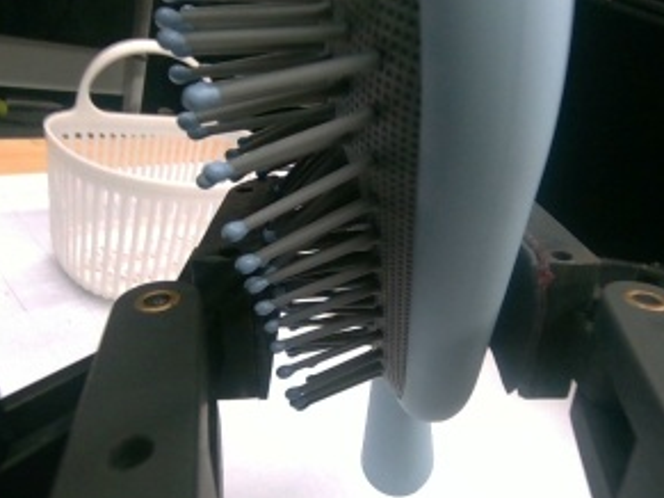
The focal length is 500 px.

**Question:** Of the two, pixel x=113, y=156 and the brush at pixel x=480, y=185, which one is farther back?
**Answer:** pixel x=113, y=156

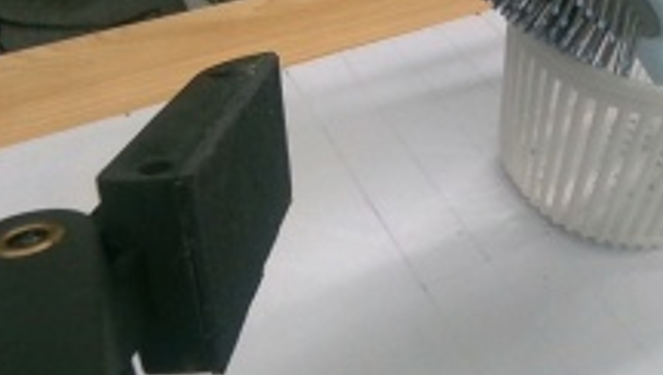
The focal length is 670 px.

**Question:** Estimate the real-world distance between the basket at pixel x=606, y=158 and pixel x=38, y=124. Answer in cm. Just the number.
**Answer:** 28.1

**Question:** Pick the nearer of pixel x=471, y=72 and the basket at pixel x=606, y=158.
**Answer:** basket at pixel x=606, y=158

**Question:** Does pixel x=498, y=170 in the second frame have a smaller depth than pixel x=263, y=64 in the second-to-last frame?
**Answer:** Nope

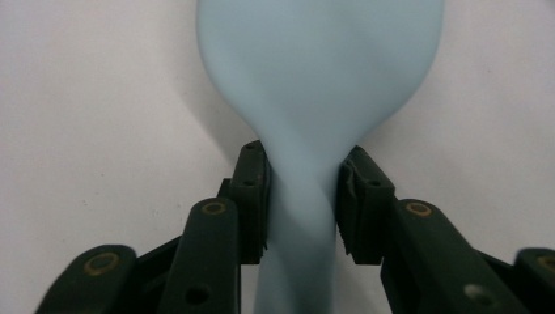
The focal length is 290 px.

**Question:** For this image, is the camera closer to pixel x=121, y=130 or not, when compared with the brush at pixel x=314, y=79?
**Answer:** Nope

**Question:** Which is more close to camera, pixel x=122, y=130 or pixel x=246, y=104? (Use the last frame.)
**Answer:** pixel x=246, y=104

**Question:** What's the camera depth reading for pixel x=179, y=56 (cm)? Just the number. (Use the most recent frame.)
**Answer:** 11.5

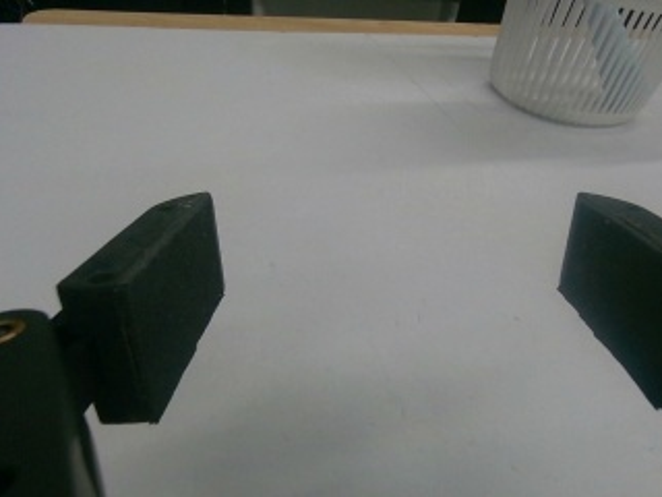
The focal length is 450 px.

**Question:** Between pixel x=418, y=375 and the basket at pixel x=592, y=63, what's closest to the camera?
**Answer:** pixel x=418, y=375

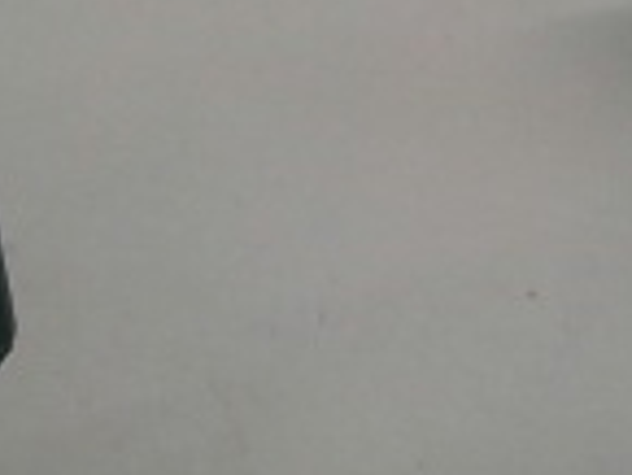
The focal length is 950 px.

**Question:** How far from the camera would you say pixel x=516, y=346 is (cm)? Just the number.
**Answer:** 17.7

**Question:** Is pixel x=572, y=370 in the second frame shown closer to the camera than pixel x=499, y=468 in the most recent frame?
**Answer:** Nope

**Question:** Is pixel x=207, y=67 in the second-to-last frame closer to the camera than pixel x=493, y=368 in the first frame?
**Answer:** Yep

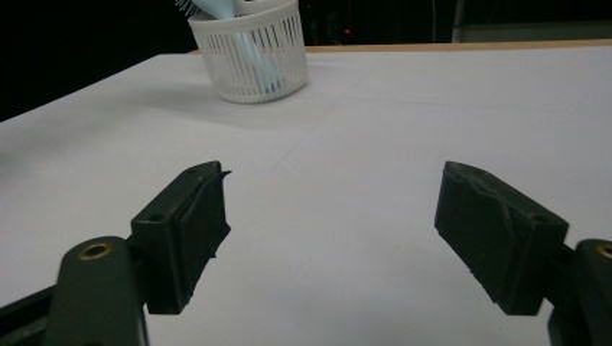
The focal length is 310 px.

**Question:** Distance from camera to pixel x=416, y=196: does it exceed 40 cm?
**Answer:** Nope

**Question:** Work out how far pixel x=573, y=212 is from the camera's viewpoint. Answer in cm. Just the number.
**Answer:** 16.7

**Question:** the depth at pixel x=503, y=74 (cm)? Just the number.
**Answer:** 30.8

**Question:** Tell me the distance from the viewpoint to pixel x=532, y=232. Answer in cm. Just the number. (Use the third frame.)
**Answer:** 10.6

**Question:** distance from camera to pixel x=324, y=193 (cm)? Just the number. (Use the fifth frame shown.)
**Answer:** 20.8

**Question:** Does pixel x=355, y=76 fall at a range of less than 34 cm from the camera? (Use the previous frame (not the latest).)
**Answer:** Yep

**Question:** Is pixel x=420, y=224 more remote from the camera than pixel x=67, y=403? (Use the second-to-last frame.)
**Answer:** Yep

